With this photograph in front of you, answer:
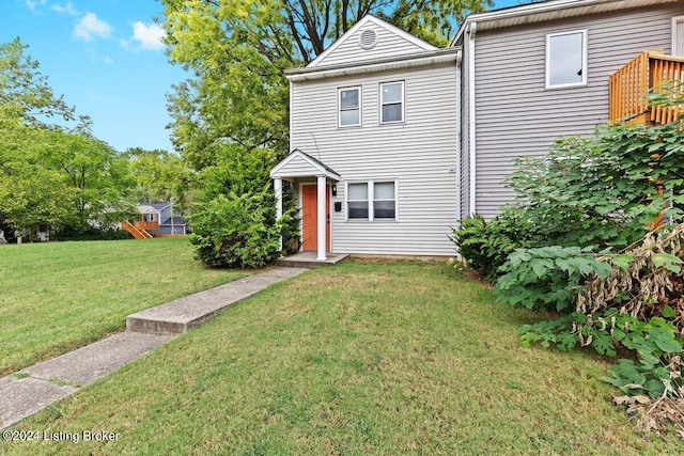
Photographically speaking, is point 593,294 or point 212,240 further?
point 212,240

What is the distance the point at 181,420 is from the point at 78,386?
122 centimetres

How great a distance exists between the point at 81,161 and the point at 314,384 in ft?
87.6

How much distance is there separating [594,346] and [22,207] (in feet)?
84.7

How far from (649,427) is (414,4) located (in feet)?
59.9

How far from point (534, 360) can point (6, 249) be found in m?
16.4

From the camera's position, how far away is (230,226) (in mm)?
7617

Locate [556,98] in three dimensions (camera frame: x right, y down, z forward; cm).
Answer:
(510, -308, 747)

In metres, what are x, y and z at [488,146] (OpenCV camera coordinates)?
(3.69, -2.04, 7.89)

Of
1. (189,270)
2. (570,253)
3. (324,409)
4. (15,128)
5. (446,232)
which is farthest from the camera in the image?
(15,128)

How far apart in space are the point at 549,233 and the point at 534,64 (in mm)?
5774

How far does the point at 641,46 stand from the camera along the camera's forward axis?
277 inches

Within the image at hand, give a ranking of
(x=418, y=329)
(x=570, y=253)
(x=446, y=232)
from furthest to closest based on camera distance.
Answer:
(x=446, y=232), (x=418, y=329), (x=570, y=253)

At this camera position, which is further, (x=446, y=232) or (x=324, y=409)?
(x=446, y=232)

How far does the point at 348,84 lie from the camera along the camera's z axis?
9891 millimetres

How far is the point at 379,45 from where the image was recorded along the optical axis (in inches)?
386

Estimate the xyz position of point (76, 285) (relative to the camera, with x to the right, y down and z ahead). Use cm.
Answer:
(-516, 112, 611)

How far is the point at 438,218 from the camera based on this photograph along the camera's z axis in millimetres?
9297

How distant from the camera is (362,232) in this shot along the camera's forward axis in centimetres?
991

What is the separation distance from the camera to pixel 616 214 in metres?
3.54

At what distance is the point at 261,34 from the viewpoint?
1395cm

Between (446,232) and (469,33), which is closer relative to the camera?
(469,33)

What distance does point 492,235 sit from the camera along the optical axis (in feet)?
19.3
